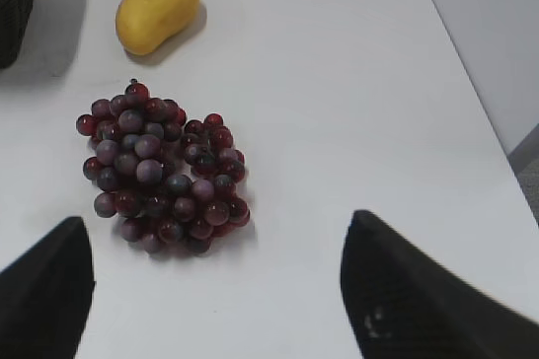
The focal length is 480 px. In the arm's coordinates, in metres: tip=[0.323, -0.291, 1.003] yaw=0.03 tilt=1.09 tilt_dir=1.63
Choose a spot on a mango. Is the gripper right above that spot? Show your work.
Mango: at (158, 9)
Spot straight below the gripper: below the image
Gap right in the image ≈ -0.060 m
Gap up in the image ≈ 0.330 m
Image right, in the arm's axes = (cos(yaw), sin(yaw)) = (cos(0.03), sin(0.03)) = (1.000, 0.030)
Image up, in the arm's axes = (-sin(yaw), cos(yaw)) = (-0.030, 1.000)
Move = gap right * image right + gap up * image up = -0.060 * (1.000, 0.030) + 0.330 * (-0.030, 1.000) = (-0.070, 0.328) m
New position = tip + move = (0.323, -0.291) + (-0.070, 0.328) = (0.253, 0.037) m
Distance to move = sqrt((-0.070)^2 + 0.328^2) = 0.335 m
Lined up (within 0.02 m)? 0.335 >= 0.02, so no
